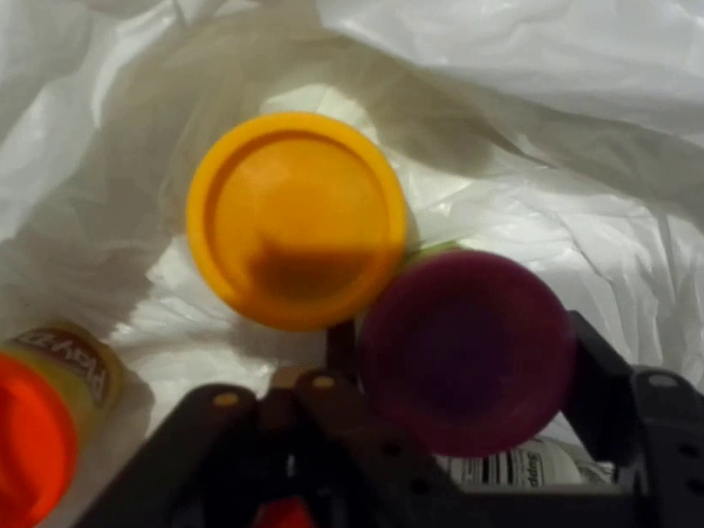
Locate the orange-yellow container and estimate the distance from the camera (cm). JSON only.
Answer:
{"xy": [298, 221], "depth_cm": 14.5}

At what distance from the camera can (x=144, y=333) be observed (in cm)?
20.6

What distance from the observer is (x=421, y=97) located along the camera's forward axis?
18.6 centimetres

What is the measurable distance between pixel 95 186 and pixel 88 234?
0.015 metres

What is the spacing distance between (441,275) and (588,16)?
0.062 meters

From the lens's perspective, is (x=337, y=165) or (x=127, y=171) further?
(x=127, y=171)

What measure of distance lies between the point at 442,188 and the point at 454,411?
74 millimetres

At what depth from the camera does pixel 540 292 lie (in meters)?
0.148

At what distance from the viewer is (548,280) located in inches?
7.77

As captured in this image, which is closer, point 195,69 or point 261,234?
point 261,234

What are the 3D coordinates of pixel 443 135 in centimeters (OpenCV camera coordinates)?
(2.8, -3.9, 19.0)

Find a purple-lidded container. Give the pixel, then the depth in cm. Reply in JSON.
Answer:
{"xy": [468, 359], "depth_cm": 14.9}

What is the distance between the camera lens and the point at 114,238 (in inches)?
7.74

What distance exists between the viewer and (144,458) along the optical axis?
0.327ft

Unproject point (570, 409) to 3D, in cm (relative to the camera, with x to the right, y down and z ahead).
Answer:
(5.2, 3.4, 15.1)

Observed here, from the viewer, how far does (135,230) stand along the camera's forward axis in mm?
197

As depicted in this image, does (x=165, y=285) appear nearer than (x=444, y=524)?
No

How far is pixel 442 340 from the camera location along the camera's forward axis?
0.149 m

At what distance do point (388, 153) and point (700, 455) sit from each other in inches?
4.80
